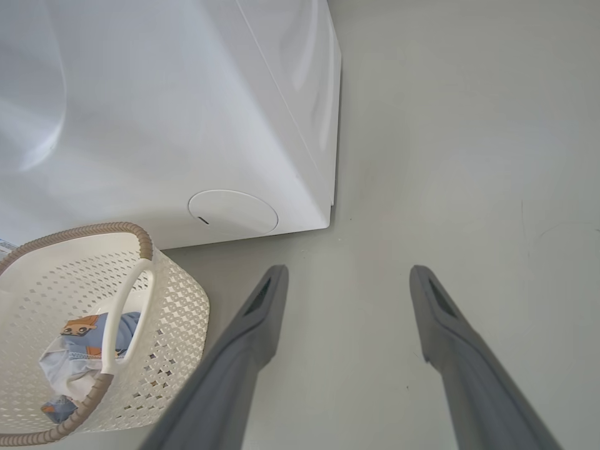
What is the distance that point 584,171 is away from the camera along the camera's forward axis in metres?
0.310

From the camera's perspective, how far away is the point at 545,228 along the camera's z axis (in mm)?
301

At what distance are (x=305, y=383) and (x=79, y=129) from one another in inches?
12.70

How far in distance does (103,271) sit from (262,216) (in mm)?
253

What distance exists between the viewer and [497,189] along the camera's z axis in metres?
0.345

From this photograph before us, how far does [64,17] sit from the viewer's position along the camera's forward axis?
198 millimetres

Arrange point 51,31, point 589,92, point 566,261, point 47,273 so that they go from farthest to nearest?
1. point 47,273
2. point 589,92
3. point 566,261
4. point 51,31

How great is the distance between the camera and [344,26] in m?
0.664

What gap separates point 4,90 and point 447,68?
1.814 ft

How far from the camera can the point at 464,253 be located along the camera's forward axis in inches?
12.78

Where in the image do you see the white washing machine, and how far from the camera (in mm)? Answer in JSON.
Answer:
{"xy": [189, 124], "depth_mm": 265}

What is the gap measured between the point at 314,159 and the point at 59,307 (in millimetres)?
429

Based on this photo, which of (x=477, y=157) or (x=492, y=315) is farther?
(x=477, y=157)

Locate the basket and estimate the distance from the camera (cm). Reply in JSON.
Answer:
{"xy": [179, 299], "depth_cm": 35.7}

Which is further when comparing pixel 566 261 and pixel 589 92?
pixel 589 92

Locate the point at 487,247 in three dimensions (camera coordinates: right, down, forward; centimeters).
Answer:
(20.8, 2.5, 31.8)

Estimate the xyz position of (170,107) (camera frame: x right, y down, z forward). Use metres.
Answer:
(-0.100, -0.092, 0.251)

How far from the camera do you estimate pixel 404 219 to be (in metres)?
0.376

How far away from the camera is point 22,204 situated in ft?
1.324
